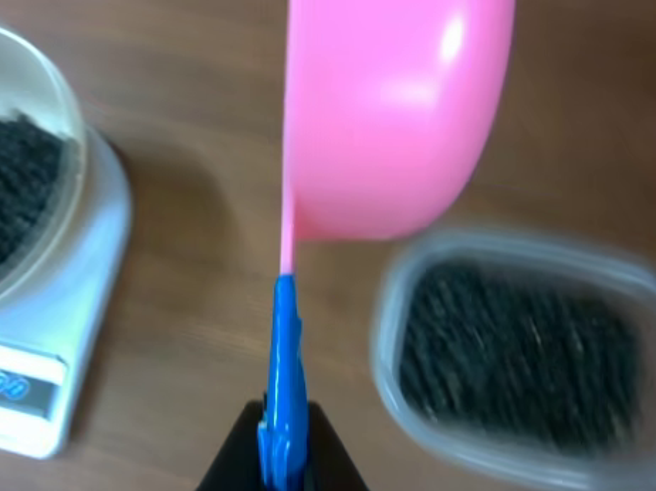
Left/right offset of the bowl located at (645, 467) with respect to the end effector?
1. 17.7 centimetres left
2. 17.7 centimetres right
2.
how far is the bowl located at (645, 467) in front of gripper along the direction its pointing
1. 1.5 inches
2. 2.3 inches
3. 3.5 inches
3.
